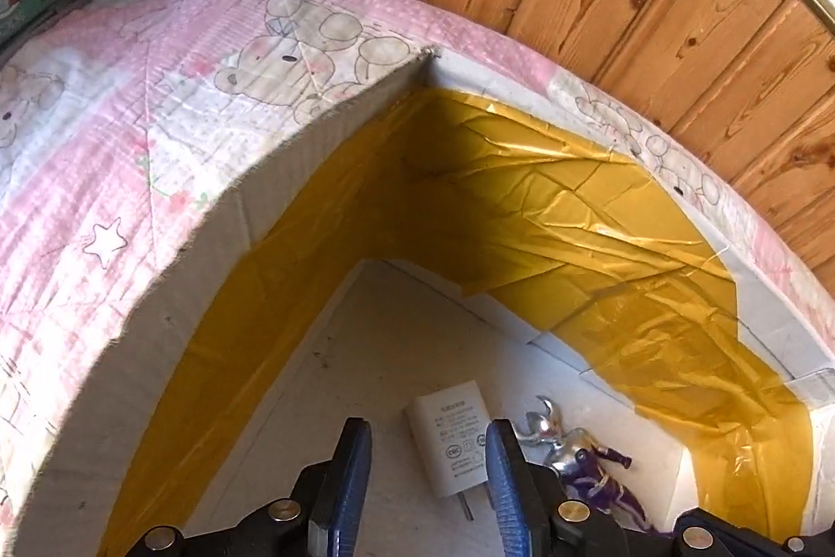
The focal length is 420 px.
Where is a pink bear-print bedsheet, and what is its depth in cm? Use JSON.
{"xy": [89, 156], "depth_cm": 18.4}
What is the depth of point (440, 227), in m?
0.164
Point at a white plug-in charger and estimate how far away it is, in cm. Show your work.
Position in the image: (447, 450)
Edges: (439, 390), (472, 488)
Size in pixels = sqrt((472 - 439)^2 + (488 - 390)^2) = 103 px
Actual size: about 4.2 cm
Distance = focal length * actual size / size in pixels = 420 * 4.2 / 103 = 17.1 cm
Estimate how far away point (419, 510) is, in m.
0.169
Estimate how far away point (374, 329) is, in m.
0.192
